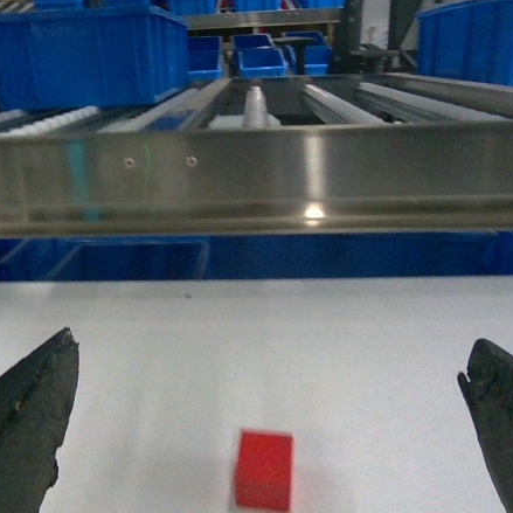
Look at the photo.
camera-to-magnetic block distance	30 centimetres
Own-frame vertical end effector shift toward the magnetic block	down
